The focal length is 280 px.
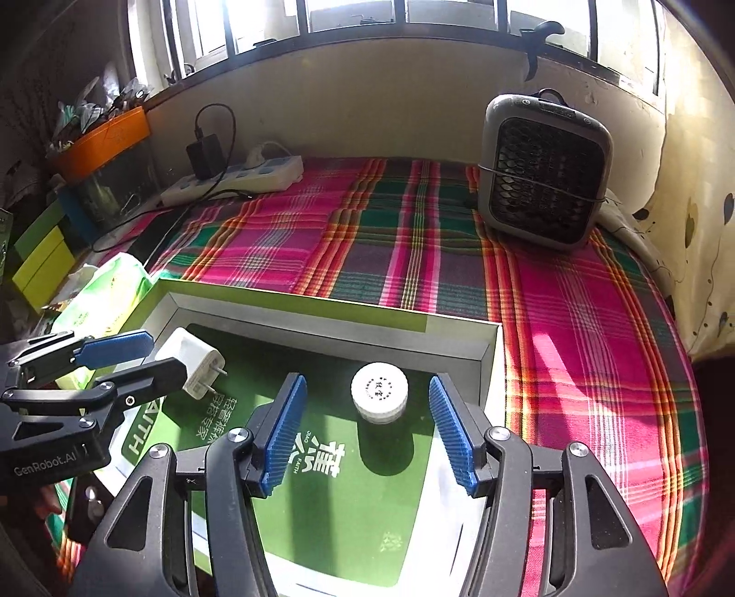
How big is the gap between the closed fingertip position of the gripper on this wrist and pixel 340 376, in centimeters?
3.2

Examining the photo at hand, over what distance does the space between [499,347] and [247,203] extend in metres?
0.328

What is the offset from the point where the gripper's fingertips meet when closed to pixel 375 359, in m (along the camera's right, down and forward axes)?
(0.005, -0.007, 0.032)

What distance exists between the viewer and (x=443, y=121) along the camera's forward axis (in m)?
0.326

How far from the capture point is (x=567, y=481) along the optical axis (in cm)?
5.2

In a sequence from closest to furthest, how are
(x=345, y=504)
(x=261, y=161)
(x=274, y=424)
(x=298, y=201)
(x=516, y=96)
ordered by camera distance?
(x=274, y=424)
(x=345, y=504)
(x=516, y=96)
(x=298, y=201)
(x=261, y=161)

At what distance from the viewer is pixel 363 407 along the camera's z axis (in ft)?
0.411

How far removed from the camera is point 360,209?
0.930ft

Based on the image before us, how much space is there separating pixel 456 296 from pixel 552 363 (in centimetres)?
8.3

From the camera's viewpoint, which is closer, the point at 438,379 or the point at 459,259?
the point at 438,379

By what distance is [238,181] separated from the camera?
0.334 metres

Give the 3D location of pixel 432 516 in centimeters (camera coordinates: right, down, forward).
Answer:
(3.1, 9.7, 10.2)

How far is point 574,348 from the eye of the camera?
0.154 m

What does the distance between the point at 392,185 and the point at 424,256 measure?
145 mm

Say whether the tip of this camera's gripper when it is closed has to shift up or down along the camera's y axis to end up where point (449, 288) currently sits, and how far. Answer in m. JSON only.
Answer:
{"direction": "up", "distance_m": 0.051}

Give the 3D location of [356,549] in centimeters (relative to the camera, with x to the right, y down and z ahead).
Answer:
(-0.4, 11.0, 9.4)

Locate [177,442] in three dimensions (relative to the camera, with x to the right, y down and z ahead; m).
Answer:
(-0.114, 0.081, 0.130)

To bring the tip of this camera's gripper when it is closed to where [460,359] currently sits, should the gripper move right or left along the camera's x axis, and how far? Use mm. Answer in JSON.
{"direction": "right", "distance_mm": 53}

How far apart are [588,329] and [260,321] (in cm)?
23.5

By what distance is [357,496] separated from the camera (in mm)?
112

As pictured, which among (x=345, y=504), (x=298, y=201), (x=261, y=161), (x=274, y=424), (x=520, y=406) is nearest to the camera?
(x=274, y=424)

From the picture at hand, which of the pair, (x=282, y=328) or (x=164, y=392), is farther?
(x=282, y=328)

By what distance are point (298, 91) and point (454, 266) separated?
357mm

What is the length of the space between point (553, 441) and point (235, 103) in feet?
1.881

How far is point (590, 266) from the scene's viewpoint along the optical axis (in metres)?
0.208

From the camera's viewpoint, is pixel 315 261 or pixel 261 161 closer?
pixel 315 261

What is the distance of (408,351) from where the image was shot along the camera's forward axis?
0.529 ft
